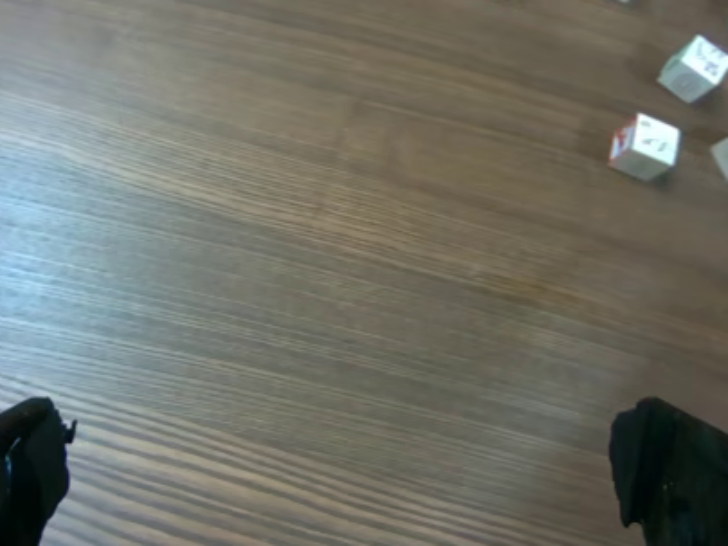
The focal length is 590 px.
gripper lateral delta to the cat cube at (698, 67) ... right: 25 centimetres
tool tip to the neighbour cube at (646, 141) ... 36 centimetres
remaining stroke from the gripper tips to the cat cube at (698, 67) ... 35 centimetres
